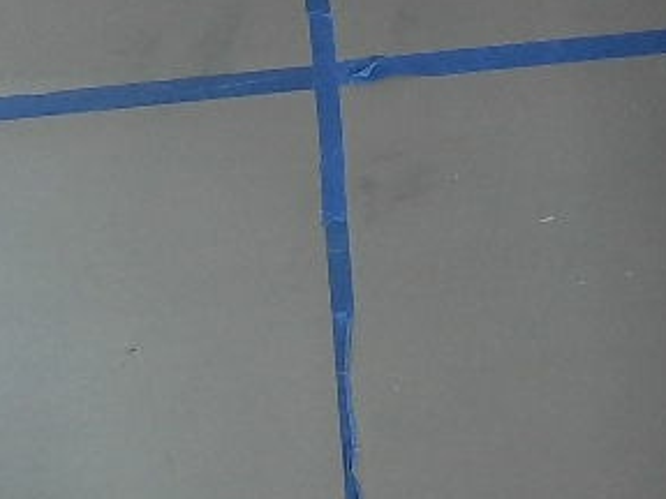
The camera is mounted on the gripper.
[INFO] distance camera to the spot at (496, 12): 45.4 cm
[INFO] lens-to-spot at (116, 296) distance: 45.6 cm
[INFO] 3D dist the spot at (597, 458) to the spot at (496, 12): 19.9 cm
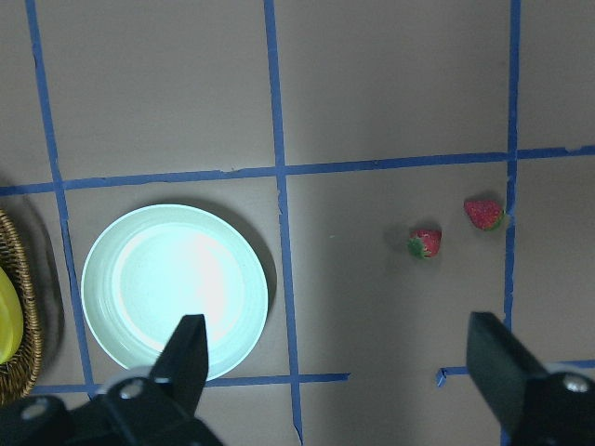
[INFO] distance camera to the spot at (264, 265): 46.6 cm
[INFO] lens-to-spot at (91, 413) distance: 9.7 cm
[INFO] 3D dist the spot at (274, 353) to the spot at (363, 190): 20.4 cm
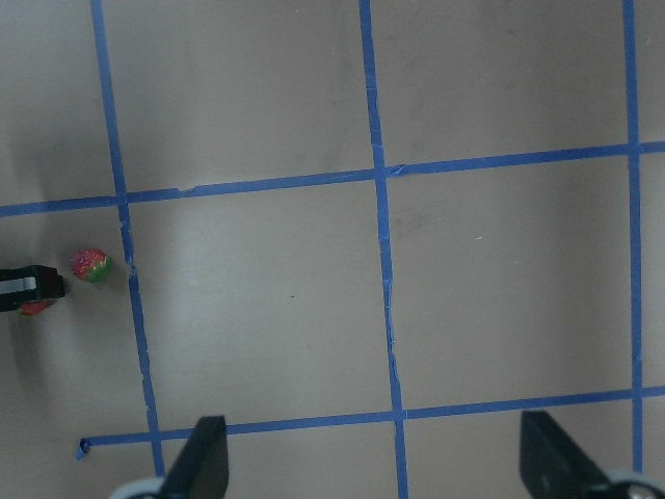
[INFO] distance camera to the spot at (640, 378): 47.9 cm
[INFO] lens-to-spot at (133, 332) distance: 47.2 cm
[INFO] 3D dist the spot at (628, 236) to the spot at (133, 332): 48.5 cm
